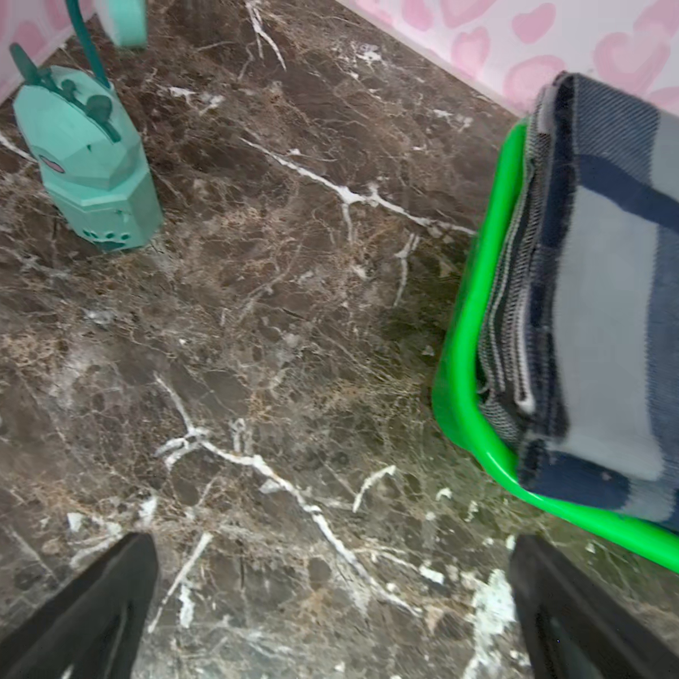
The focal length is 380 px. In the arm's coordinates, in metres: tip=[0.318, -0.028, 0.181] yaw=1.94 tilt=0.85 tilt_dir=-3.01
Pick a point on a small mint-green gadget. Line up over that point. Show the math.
Small mint-green gadget: pixel (89, 170)
Where the gripper would land: (266, 511)
Offset right in the picture ≈ -0.112 m
Offset up in the picture ≈ 0.166 m
Picture right, in the arm's axes = (cos(yaw), sin(yaw)) = (cos(1.94), sin(1.94)) = (-0.361, 0.933)
Picture up, in the arm's axes = (-sin(yaw), cos(yaw)) = (-0.933, -0.361)
Move = offset right × picture right + offset up × picture up = -0.112 × (-0.361, 0.933) + 0.166 × (-0.933, -0.361) = (-0.114, -0.164) m
New position = tip + move = (0.318, -0.028) + (-0.114, -0.164) = (0.204, -0.192) m
Distance to move = √((-0.114)² + (-0.164)²) = 0.200 m
Lined up to begin with (within 0.02 m)? 0.200 ≥ 0.02, so no
